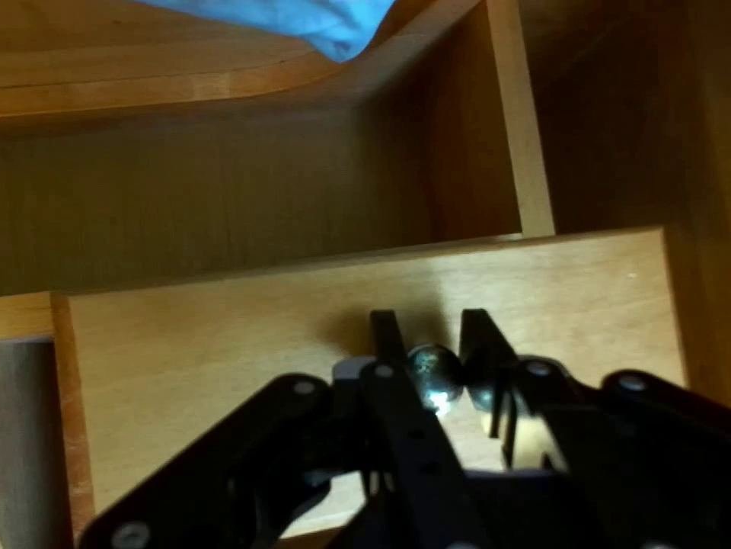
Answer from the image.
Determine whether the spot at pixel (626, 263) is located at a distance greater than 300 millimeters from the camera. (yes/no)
No.
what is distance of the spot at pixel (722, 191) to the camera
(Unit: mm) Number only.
283
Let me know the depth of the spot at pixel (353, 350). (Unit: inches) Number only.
7.2
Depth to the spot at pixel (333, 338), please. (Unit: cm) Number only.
18.0
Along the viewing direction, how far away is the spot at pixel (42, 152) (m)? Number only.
0.389
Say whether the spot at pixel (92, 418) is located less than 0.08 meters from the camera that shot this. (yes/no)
No.
